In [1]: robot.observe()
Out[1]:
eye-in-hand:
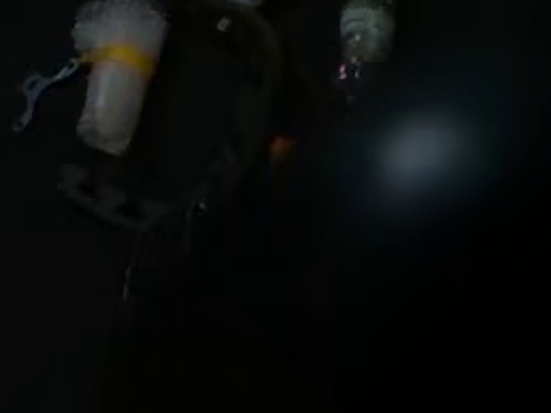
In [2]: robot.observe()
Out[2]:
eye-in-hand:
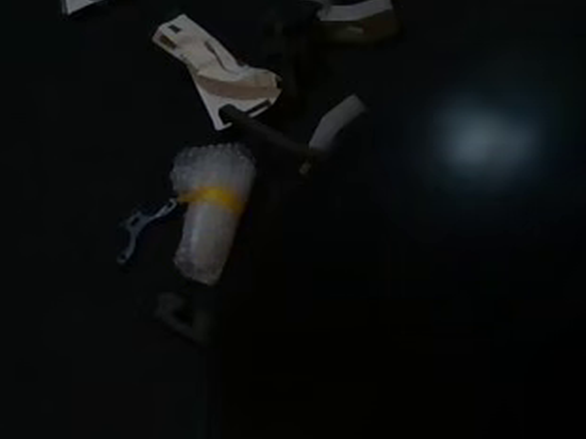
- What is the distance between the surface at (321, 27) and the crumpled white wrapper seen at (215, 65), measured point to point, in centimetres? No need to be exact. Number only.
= 14
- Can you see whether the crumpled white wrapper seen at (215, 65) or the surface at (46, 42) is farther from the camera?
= surface at (46, 42)
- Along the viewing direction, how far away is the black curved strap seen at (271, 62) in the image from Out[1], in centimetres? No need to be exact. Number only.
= 76
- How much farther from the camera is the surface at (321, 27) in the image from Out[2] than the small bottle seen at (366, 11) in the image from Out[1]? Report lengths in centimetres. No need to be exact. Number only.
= 17
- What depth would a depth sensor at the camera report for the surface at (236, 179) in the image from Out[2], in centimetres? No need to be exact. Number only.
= 83
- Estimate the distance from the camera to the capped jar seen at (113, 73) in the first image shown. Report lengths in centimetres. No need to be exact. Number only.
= 80
